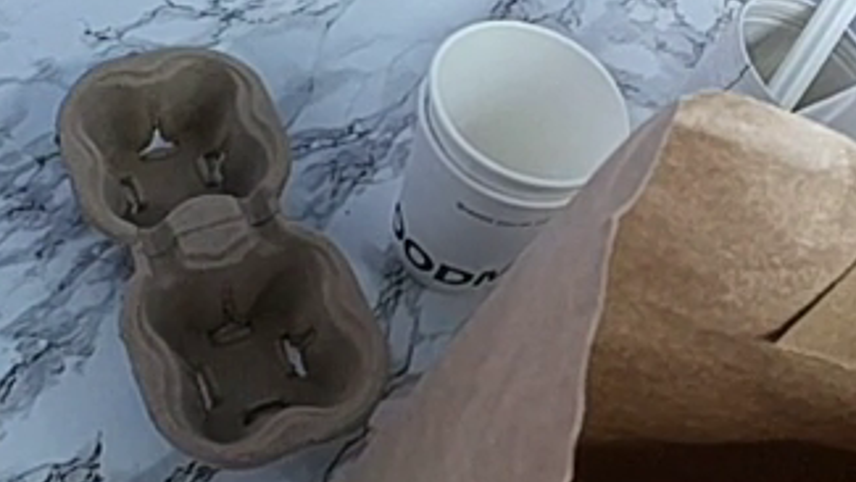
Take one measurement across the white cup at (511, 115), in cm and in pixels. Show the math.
Physical size ≈ 12.7 cm
Edge pixels: (399, 244), (575, 44)
Size in the image = sqrt((575 - 399)^2 + (244 - 44)^2) = 266 px
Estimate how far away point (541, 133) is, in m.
0.357
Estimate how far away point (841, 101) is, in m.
0.327
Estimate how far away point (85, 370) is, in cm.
38.3
